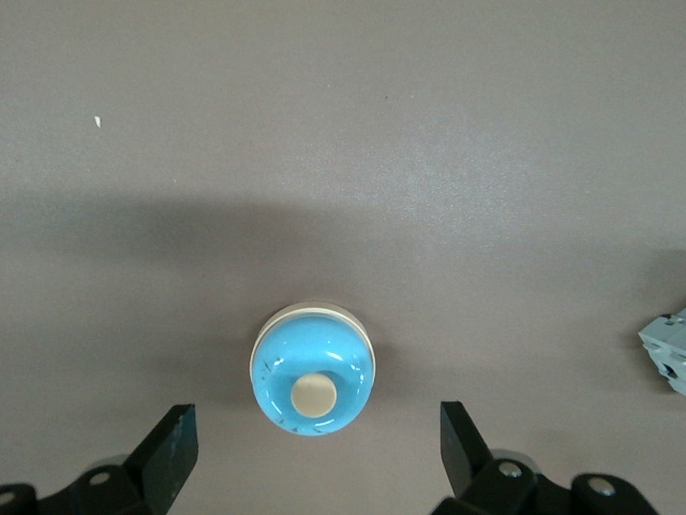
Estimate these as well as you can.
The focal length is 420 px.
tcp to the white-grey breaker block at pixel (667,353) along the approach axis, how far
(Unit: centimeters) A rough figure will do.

5 cm

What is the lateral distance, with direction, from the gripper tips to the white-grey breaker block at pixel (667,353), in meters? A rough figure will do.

Right: 0.18 m

